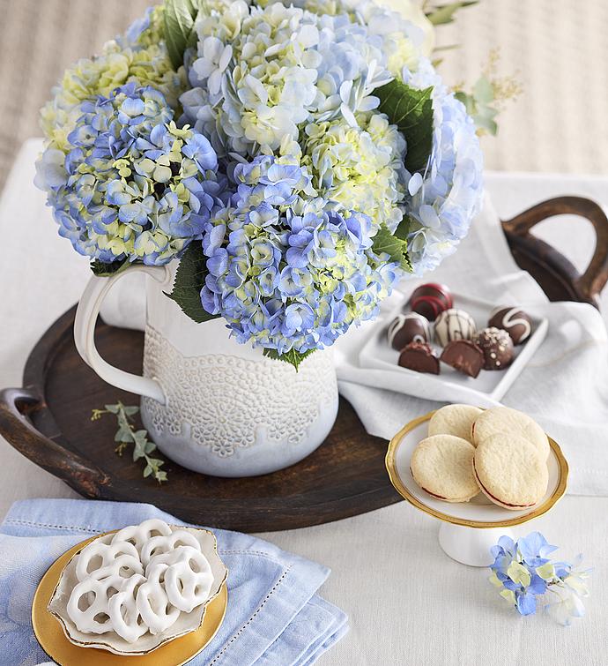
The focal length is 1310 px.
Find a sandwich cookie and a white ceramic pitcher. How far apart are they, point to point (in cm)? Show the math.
Sandwich cookie: at (510, 428), depth: about 99.0 cm
White ceramic pitcher: at (213, 387), depth: about 103.7 cm
Gap in the image plane: about 23.0 cm
Depth gap = 103.7 - 99.0 = 4.7 cm
Straight-line distance = sqrt(gap in the image plane^2 + depth gap^2) = sqrt(23.0^2 + 4.7^2) = 23.5 cm
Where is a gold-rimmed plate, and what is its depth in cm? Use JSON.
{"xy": [476, 505], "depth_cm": 97.0}
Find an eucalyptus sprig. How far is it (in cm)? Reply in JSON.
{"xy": [133, 438], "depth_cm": 111.4}
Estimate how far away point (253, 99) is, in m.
0.910
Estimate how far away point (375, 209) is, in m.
0.947
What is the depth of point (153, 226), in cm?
91.9
